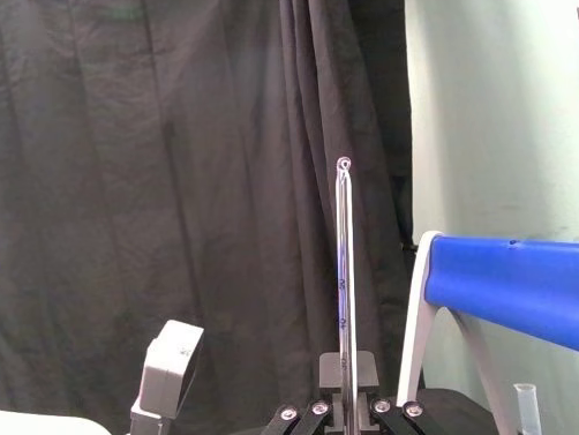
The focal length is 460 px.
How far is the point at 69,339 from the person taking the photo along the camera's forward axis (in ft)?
3.95

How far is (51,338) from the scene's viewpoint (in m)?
1.21

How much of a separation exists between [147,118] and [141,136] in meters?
0.05

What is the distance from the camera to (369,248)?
0.89m

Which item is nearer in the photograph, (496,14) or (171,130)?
(496,14)

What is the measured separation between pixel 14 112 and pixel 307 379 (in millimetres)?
1003

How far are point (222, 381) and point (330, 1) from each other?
0.94 meters

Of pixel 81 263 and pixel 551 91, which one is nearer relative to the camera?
pixel 551 91

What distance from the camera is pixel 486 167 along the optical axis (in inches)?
38.91

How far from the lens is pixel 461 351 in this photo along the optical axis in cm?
113.3

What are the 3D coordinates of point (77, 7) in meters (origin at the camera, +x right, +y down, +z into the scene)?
(-0.546, -0.543, 1.184)

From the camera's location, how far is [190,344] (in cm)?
27.3

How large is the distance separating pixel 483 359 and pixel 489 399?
0.05 metres

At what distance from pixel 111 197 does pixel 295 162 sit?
50.3 cm

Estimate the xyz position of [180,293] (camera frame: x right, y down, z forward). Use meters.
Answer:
(-0.276, 0.193, 1.186)

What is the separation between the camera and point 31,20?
119.3 cm

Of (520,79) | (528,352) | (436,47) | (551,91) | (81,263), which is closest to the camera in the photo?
(551,91)

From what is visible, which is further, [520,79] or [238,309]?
[238,309]

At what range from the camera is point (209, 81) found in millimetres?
1170

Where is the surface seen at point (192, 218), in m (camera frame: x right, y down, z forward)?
(-0.247, 0.002, 1.179)

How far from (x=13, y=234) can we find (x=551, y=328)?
1266 mm

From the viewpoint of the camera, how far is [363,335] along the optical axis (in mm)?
877

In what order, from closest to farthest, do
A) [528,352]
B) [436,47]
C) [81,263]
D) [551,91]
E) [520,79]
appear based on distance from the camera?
[551,91] < [520,79] < [528,352] < [436,47] < [81,263]
